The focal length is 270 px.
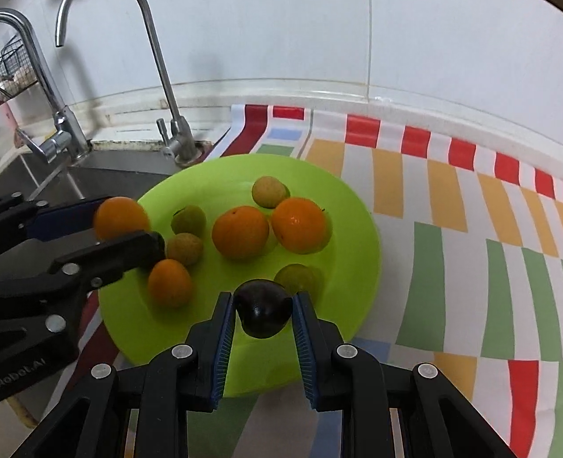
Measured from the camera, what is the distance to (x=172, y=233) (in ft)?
0.737

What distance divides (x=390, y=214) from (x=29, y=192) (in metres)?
0.602

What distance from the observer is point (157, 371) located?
6.5 centimetres

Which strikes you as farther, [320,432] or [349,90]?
[349,90]

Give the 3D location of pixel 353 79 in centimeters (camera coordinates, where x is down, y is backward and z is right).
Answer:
(-18.2, -29.3, 9.1)

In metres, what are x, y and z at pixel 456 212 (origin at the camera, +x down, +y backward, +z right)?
(-0.015, -0.229, 0.172)

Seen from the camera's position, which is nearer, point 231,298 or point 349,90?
point 231,298

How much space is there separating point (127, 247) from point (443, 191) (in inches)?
11.06

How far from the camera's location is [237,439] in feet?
0.403

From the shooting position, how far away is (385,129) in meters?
0.302

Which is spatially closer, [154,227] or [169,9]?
[154,227]

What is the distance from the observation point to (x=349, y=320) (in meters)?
0.155

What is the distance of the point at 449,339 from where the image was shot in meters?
0.153

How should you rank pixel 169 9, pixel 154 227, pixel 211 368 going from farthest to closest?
pixel 169 9
pixel 154 227
pixel 211 368

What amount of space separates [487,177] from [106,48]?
608mm

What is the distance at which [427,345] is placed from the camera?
0.500ft

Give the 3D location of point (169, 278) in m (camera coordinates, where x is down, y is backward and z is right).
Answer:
(0.033, -0.167, -0.073)

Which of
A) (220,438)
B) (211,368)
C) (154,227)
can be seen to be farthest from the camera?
(154,227)

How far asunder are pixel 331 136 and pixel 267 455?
0.325 meters

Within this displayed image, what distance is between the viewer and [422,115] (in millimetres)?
281

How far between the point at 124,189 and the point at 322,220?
278 mm

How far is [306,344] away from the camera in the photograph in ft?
0.282

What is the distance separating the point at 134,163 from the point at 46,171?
0.263 meters
